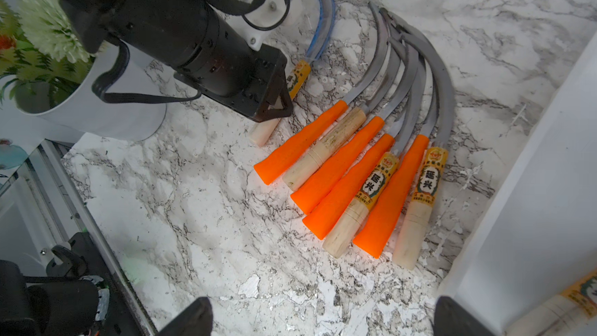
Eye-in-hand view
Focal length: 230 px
1. Would the potted plant near (42, 70) appear on the left or right if this photo were shown mirrored?
right
2. From the wrist camera's view, which side of the potted plant near (42, 70) faces toward the gripper: right or left?
right
